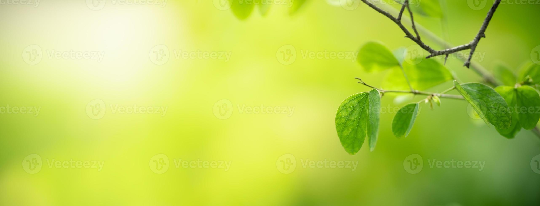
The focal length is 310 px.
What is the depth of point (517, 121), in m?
0.147
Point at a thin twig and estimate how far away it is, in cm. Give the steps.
Position in the image: (412, 91)
Edges: (358, 82), (463, 98)
Apparent size = sqrt((463 - 358)^2 + (98 - 82)^2) = 106 px
True size ≈ 5.8 cm
Depth = focal length * true size / apparent size = 310 * 5.8 / 106 = 17.0 cm
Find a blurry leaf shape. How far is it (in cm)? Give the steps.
Position in the image: (417, 76)
Edges: (383, 81), (449, 71)
Apparent size = sqrt((449 - 383)^2 + (81 - 71)^2) = 67 px
True size ≈ 4.0 cm
Depth = focal length * true size / apparent size = 310 * 4.0 / 67 = 18.5 cm
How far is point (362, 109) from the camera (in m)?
0.135
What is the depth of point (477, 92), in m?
0.132
